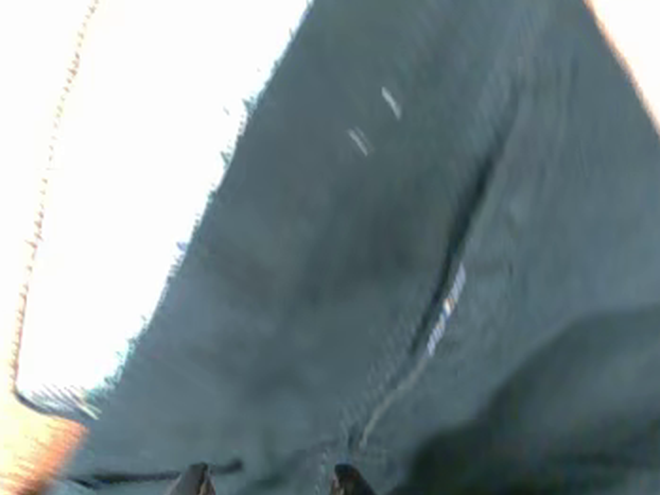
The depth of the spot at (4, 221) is 15 centimeters.
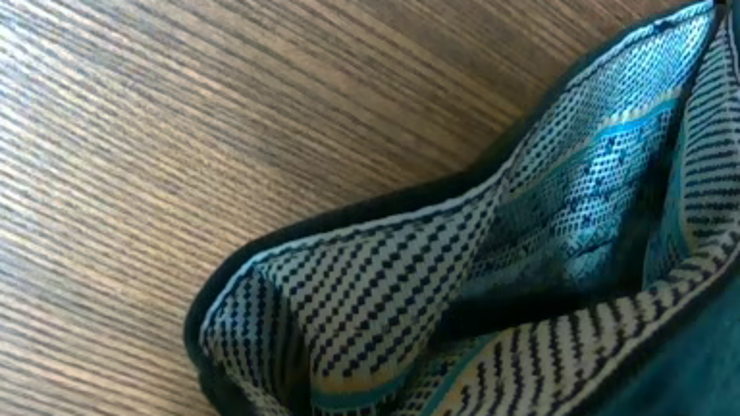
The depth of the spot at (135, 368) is 15 centimeters.
